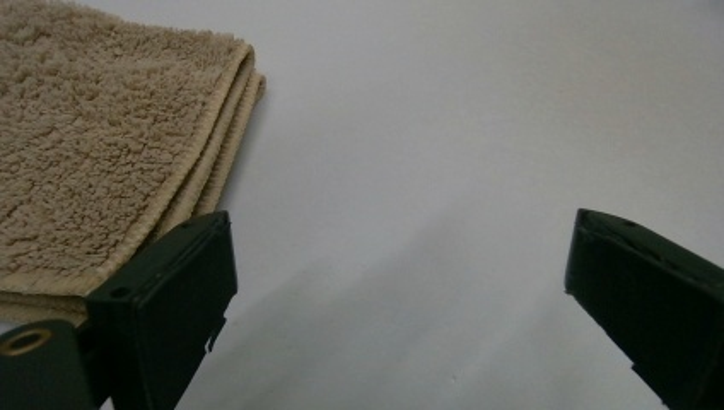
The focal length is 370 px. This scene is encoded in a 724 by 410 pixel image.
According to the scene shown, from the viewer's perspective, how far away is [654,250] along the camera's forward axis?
6.9 centimetres

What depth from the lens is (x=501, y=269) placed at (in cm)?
14.2

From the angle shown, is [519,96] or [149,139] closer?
[149,139]

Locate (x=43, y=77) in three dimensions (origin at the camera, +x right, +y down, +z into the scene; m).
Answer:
(-0.127, -0.051, 0.146)

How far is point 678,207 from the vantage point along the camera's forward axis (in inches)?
6.68

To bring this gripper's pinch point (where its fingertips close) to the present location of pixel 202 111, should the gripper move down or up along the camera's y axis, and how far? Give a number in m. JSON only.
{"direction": "up", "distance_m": 0.044}

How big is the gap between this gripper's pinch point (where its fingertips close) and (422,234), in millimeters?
36

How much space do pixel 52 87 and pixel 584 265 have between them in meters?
0.19

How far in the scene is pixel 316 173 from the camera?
157 mm

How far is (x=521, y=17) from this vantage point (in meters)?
0.25

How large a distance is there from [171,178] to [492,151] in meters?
0.14

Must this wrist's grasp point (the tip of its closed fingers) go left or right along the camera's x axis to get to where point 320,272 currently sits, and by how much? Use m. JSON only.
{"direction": "left", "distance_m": 0.025}

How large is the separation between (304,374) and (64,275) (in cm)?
7.6

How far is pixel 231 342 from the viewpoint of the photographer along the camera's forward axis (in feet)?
0.39

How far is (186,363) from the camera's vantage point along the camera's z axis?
7.1cm

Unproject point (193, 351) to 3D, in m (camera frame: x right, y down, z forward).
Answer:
(-0.034, 0.029, 0.073)

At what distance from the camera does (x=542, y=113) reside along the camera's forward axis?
7.66 inches

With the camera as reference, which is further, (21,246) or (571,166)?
(571,166)

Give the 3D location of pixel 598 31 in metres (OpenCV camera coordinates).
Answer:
(0.159, -0.117, 0.247)

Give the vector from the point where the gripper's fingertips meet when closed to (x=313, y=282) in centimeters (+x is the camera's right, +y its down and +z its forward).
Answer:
(-2.7, 2.0, 1.8)

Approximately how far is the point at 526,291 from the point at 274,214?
0.10 m

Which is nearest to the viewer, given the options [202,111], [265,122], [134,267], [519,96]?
[134,267]

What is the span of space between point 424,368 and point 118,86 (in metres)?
0.16

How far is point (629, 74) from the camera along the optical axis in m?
0.22

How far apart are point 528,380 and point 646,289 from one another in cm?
6.7

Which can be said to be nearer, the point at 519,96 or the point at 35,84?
the point at 35,84

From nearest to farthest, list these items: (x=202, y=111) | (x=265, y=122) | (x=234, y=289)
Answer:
(x=234, y=289) → (x=202, y=111) → (x=265, y=122)
